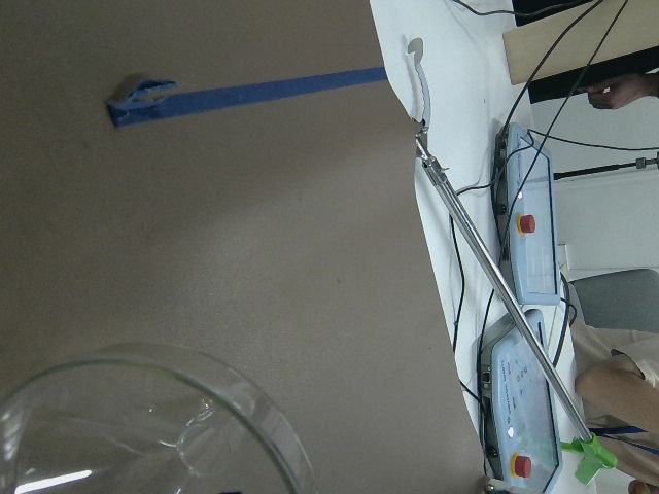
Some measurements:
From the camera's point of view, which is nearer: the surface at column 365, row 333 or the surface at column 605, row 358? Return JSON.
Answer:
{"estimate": "surface at column 365, row 333"}
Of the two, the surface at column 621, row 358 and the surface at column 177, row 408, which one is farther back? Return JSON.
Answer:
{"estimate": "surface at column 621, row 358"}
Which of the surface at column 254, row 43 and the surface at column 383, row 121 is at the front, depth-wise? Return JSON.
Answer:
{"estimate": "surface at column 254, row 43"}
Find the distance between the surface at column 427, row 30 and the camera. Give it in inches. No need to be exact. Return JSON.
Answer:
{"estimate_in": 24}
